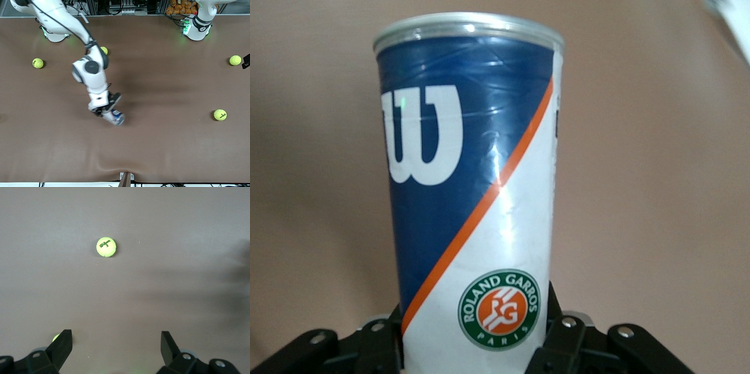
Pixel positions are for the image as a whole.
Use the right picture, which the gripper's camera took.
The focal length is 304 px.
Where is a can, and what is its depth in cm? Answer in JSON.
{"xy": [473, 187], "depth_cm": 8.8}
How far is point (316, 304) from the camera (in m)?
0.216
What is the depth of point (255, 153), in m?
0.210
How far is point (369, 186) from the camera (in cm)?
22.9
